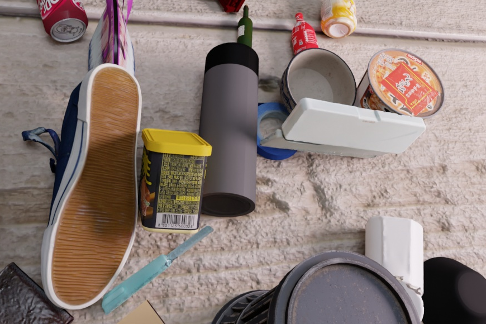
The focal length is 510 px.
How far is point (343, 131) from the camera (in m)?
0.693
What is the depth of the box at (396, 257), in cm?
67.1
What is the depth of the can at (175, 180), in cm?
62.1
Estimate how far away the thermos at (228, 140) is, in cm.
72.4
